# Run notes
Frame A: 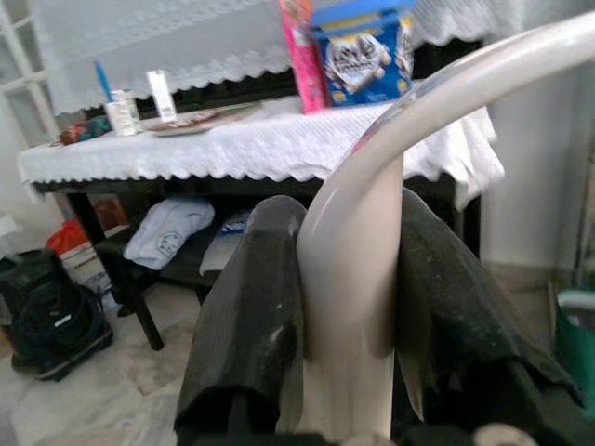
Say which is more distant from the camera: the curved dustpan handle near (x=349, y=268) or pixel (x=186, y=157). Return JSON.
{"value": "pixel (x=186, y=157)"}
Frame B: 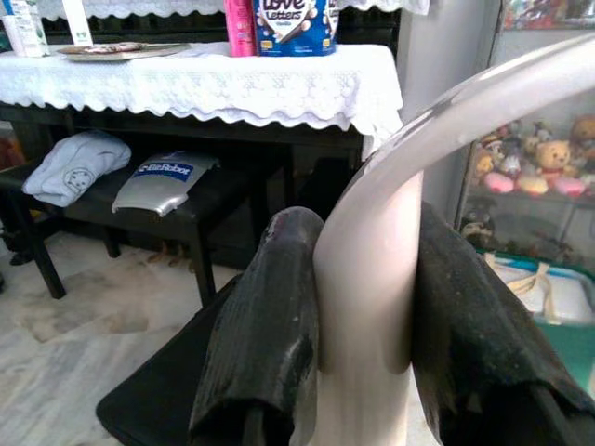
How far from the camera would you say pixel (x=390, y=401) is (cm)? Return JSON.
{"value_cm": 7.8}
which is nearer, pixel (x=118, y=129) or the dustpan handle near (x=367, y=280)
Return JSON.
{"value": "dustpan handle near (x=367, y=280)"}
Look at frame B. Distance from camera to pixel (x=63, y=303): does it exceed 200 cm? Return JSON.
{"value": false}
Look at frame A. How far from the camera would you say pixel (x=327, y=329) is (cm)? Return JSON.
{"value_cm": 7.2}
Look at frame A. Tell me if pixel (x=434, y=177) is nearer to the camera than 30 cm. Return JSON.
{"value": false}
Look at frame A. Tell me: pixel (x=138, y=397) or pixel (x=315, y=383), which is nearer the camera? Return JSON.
{"value": "pixel (x=315, y=383)"}
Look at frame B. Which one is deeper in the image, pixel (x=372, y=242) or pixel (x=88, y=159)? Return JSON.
{"value": "pixel (x=88, y=159)"}
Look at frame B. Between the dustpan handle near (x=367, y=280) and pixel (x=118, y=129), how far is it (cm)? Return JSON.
{"value_cm": 92.0}
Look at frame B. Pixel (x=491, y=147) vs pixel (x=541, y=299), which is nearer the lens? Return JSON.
{"value": "pixel (x=541, y=299)"}
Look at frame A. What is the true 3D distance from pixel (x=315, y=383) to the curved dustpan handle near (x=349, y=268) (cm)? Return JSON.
{"value_cm": 3.2}
